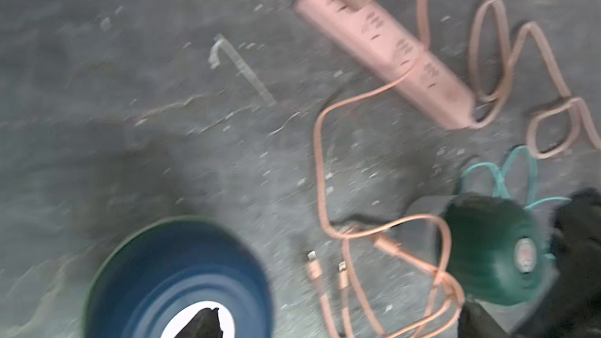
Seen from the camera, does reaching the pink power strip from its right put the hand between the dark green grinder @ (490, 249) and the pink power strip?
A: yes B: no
A
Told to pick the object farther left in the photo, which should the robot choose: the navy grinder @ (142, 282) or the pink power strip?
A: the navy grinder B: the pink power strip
A
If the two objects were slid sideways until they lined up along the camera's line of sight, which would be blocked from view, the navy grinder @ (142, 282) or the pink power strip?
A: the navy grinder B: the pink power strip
B
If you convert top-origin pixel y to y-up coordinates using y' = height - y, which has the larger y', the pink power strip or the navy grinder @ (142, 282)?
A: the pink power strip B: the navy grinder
A
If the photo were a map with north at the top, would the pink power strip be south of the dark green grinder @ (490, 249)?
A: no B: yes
A
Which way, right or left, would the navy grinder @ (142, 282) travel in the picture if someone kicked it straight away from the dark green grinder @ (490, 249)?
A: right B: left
B
